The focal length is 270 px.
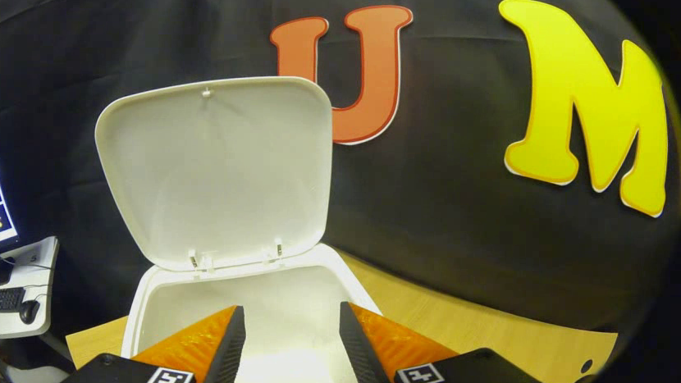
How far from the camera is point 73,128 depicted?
0.47 m

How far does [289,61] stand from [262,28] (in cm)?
15.5

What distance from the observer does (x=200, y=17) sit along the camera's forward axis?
1.615 ft

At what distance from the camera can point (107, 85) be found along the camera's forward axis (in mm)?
428

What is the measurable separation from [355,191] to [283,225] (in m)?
0.28

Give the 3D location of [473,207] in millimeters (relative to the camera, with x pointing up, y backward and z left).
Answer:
(-28, -382, -214)

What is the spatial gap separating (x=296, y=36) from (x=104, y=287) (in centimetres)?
115.2

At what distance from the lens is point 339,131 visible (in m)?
0.48

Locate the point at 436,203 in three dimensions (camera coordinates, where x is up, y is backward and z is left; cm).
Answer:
(-2.2, -41.4, -15.9)

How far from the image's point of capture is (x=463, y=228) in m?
0.40

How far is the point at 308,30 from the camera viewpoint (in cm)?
43.8

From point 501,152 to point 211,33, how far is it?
0.73 meters

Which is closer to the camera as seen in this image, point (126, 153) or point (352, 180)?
point (126, 153)

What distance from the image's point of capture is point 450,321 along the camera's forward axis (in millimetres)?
441

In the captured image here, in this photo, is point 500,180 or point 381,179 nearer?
point 500,180

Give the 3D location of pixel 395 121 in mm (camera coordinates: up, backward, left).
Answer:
(127, -410, -94)

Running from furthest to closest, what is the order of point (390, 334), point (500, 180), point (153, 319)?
point (500, 180), point (153, 319), point (390, 334)

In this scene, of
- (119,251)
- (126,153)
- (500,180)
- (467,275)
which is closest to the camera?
(126,153)

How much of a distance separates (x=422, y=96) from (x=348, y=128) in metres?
0.16

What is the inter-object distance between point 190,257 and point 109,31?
735mm

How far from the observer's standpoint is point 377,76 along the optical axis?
15.59 inches

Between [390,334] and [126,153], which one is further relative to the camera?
[126,153]

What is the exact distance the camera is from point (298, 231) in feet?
0.85
